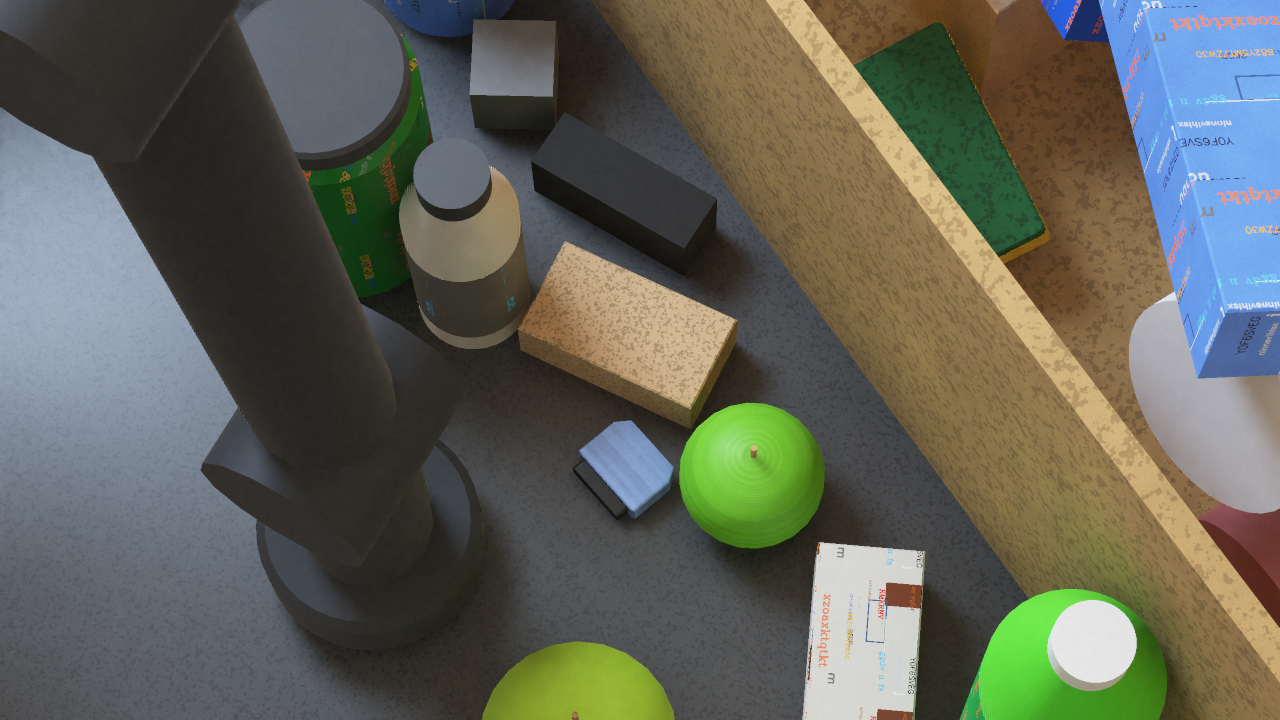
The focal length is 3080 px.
please estimate depth for the bottle at (464, 246)
Answer: Roughly 4.0 ft.
Estimate depth: the plug at (624, 470).
Answer: Around 4.2 ft.
How much deeper does the block at (624, 194) sit in the image than pixel (1214, 221)?
Answer: 0.8 ft.
What is the distance between the camera and pixel (235, 476)?
Answer: About 3.7 ft.
Say whether pixel (1179, 287) is located less than 5 ft from the camera that shot this. Yes or no?
Answer: yes
